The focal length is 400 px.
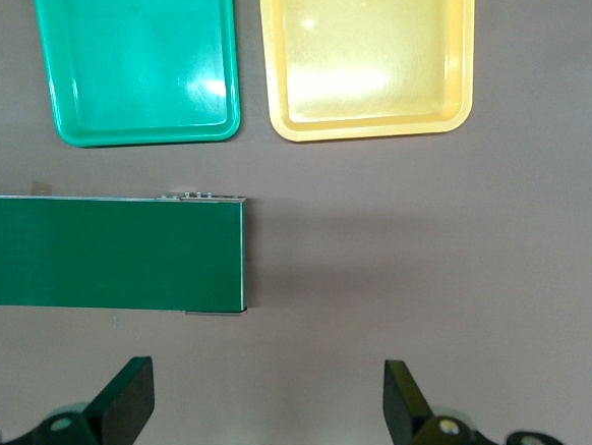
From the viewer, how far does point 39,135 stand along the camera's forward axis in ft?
1.834

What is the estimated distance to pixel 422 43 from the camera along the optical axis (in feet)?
1.702

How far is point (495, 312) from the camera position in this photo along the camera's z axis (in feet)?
1.942

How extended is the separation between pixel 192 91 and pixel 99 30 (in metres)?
0.147

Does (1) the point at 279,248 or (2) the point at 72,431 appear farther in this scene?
(1) the point at 279,248

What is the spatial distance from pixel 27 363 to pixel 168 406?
0.774 ft

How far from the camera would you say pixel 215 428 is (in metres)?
0.644

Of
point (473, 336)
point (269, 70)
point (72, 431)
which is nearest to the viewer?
point (72, 431)

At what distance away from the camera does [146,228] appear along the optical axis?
51.0 cm

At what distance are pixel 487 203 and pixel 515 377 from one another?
28.6 centimetres

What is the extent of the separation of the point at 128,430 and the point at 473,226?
1.780 ft

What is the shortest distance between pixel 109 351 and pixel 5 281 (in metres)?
0.184

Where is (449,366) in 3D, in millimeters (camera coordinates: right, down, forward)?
(241, 225, 611)

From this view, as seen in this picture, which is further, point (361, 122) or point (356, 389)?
point (356, 389)

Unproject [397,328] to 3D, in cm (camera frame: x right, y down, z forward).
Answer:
(15.6, 16.3, 60.2)

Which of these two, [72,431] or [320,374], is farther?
[320,374]

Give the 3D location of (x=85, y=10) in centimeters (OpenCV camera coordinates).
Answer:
(-28.0, -28.3, 52.4)

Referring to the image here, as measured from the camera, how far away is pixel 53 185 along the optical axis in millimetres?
572

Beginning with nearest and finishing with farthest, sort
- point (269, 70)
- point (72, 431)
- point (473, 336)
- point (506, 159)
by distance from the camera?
point (72, 431) < point (269, 70) < point (506, 159) < point (473, 336)

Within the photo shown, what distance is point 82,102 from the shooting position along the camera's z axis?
54.8 cm

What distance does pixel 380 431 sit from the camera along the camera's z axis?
637mm

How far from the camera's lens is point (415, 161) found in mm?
551

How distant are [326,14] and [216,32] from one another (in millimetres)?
147
